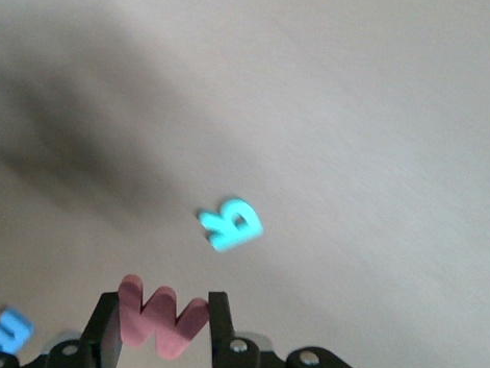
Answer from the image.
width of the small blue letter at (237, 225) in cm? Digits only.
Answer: 3.1
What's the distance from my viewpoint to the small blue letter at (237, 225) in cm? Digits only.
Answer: 26.4
